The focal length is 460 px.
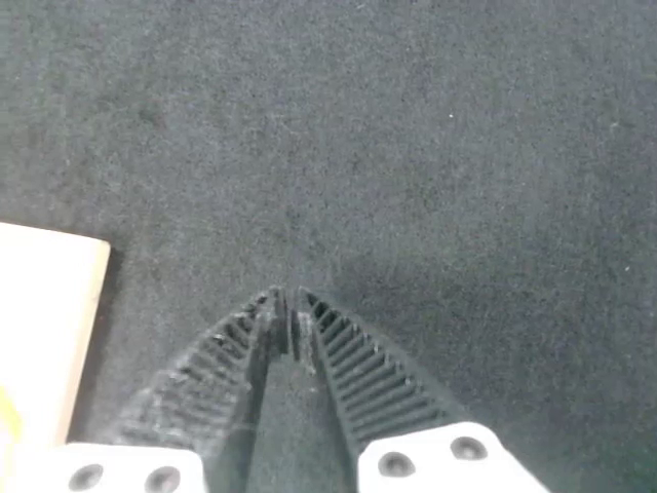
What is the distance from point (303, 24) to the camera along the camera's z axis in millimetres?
165

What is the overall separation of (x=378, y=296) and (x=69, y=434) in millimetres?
106

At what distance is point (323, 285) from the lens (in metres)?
0.153

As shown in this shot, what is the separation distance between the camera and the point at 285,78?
0.532 feet

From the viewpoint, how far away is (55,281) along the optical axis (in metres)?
0.145

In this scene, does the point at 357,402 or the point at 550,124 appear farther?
the point at 550,124

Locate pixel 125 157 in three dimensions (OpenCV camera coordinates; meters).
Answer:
(-0.066, -0.027, 0.157)

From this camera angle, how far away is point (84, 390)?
0.484 feet

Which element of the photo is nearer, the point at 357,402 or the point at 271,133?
the point at 357,402

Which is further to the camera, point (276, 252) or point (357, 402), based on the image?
point (276, 252)

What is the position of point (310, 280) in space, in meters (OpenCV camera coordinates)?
(-0.004, 0.014, 0.153)

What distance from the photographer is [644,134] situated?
0.162 meters

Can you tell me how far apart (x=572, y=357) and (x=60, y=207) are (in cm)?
17.4

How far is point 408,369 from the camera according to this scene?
0.094 meters

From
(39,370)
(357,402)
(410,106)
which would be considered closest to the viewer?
(357,402)

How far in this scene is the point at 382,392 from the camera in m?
0.090

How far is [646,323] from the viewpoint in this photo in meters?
0.154

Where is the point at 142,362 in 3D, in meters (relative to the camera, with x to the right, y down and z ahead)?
(-0.057, 0.039, 0.149)

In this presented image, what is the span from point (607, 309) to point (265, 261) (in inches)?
4.48

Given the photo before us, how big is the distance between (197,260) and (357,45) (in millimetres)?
93

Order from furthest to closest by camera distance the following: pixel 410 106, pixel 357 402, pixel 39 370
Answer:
pixel 410 106, pixel 39 370, pixel 357 402

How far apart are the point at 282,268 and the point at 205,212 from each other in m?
0.032
